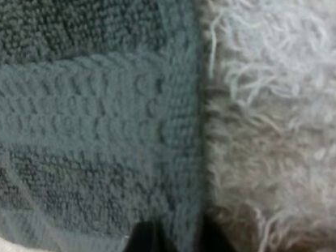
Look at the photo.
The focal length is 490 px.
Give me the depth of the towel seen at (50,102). 14.2 cm
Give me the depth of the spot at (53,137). 14.8 cm
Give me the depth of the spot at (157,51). 10.9 cm
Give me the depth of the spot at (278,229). 11.1 cm
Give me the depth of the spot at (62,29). 12.7 cm
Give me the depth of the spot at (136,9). 10.7 cm
